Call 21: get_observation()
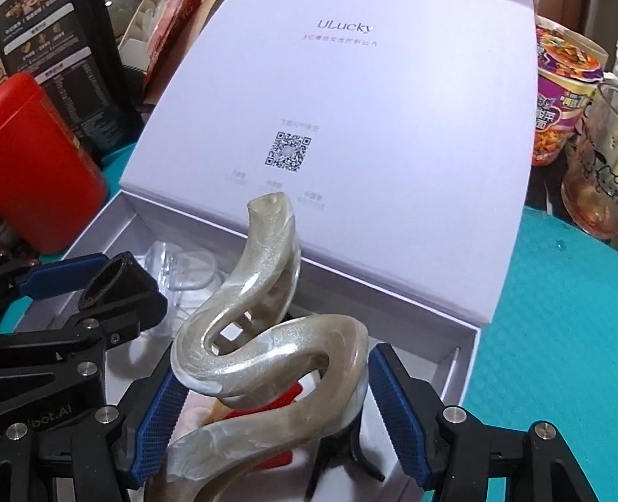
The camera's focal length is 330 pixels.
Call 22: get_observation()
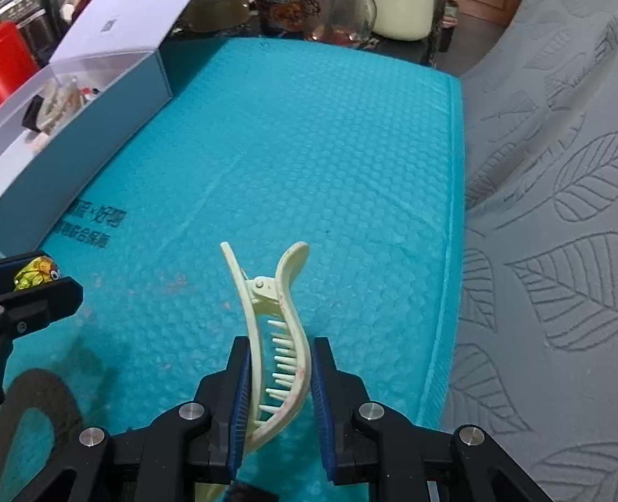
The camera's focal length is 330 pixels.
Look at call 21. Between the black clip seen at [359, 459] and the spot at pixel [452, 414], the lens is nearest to the spot at pixel [452, 414].
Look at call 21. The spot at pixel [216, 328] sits 99 millimetres from the camera.
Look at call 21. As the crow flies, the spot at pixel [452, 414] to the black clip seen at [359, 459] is 79 millimetres.
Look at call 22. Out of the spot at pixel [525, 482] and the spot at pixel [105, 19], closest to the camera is the spot at pixel [525, 482].
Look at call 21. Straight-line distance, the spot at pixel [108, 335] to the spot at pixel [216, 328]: 54 millimetres.
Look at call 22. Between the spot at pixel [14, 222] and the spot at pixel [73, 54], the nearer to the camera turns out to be the spot at pixel [14, 222].
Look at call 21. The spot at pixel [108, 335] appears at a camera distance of 113 millimetres.
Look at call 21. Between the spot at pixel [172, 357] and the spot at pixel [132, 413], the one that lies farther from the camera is the spot at pixel [172, 357].
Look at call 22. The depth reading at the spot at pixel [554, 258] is 214 millimetres.
